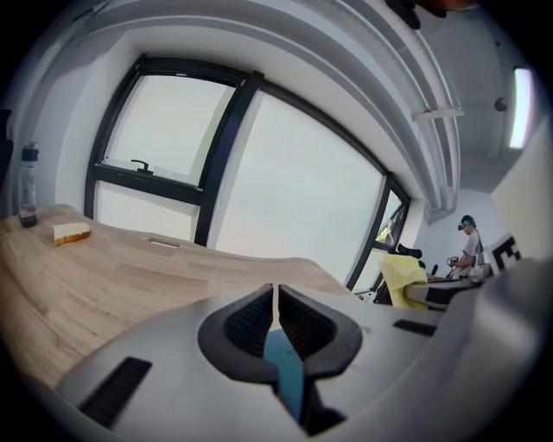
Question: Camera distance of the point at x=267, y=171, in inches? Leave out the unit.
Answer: 34

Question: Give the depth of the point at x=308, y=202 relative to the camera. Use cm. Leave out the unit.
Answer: 102

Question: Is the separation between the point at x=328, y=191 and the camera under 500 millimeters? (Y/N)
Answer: N

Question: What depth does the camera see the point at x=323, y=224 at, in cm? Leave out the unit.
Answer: 112

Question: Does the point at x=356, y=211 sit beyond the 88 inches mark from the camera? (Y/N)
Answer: N

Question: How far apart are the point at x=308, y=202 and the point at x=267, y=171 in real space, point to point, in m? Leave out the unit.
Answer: 0.40

